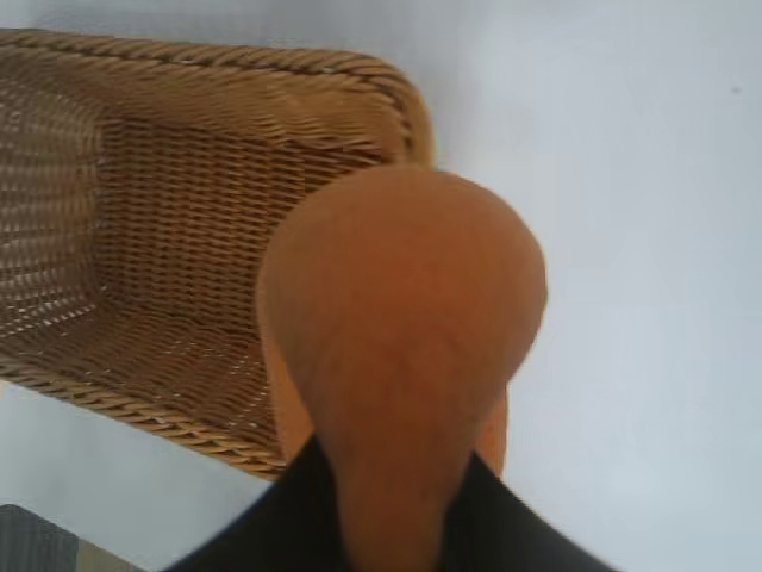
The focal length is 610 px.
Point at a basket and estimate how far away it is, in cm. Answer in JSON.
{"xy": [157, 160], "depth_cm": 38.6}
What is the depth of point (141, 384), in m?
0.329
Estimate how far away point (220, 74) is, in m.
0.275
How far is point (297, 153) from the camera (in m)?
0.350
